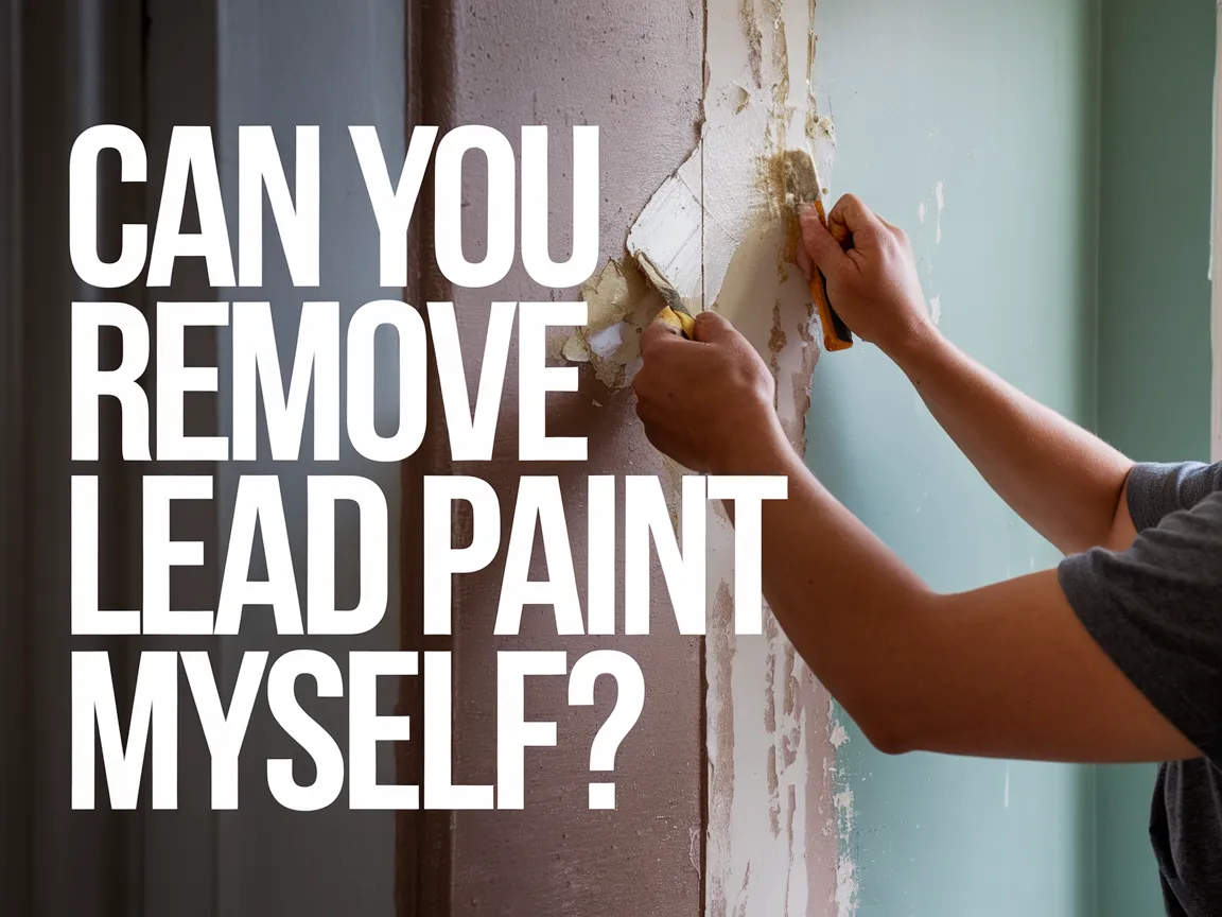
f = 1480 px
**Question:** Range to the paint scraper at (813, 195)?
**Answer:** Its depth is about 1.11 metres.

